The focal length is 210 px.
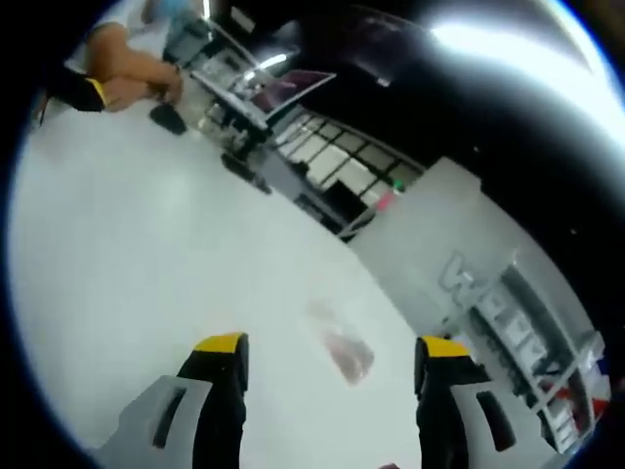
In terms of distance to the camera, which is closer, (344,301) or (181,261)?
(181,261)

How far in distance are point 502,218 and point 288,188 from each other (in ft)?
11.30

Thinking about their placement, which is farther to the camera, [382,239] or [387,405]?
[382,239]

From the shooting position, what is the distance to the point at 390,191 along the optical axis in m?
3.78

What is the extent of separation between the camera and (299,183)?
2.30 m

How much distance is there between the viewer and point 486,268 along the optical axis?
8.279ft

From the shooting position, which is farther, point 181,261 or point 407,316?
point 407,316

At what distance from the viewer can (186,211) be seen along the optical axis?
0.21 metres

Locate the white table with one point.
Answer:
[127, 254]

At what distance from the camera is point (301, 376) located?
173mm

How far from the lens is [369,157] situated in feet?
14.52

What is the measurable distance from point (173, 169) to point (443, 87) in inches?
135.11

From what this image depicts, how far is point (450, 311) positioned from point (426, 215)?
166.5 centimetres

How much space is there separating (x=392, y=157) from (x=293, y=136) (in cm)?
302.9

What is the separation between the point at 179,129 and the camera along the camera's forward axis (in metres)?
0.30

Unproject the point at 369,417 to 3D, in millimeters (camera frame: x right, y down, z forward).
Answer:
(54, 217, 183)

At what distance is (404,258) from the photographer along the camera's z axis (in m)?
3.27

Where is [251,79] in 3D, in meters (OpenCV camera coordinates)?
(-1.751, -3.818, 3.534)
